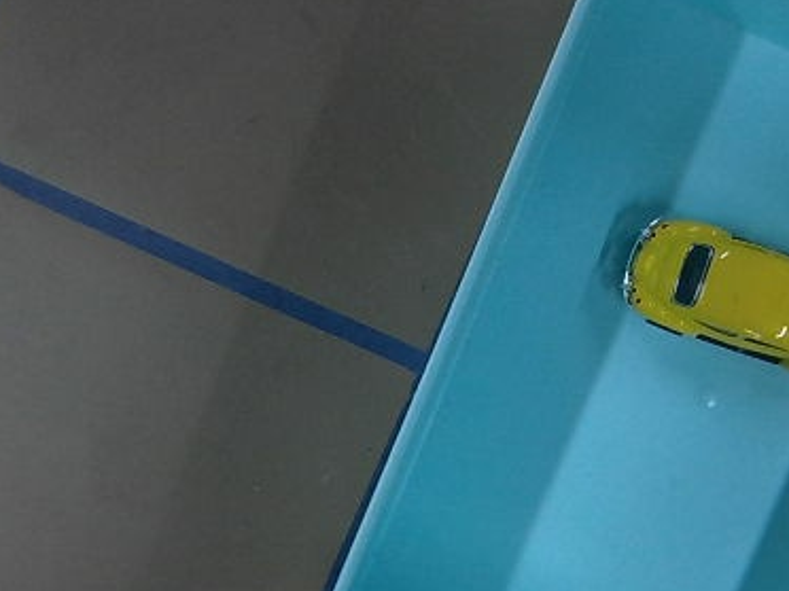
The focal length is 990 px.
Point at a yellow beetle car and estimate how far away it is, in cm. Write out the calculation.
Location: (703, 282)
Endpoints: (737, 350), (769, 251)
Size in pixels = √((769 - 737)² + (350 - 251)²) = 104 px
Actual size ≈ 4.2 cm
Depth = focal length · actual size / size in pixels = 990 · 4.2 / 104 = 40.0 cm
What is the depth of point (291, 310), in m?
0.437
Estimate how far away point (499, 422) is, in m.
0.440
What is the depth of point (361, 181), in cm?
43.0
